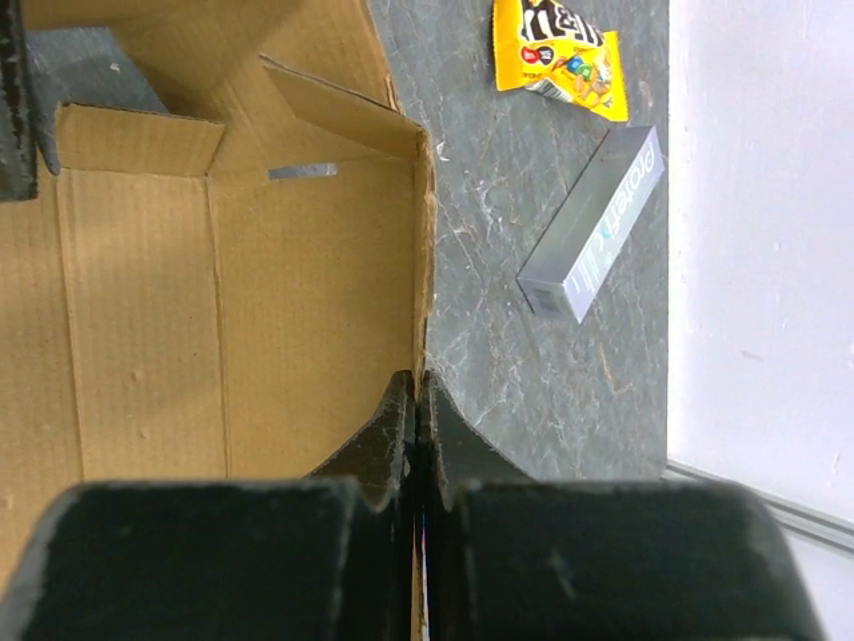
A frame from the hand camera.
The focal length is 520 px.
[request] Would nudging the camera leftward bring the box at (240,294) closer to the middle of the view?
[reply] Yes.
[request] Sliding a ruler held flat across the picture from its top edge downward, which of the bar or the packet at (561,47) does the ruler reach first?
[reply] The packet.
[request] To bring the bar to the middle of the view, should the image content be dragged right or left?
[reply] Left.
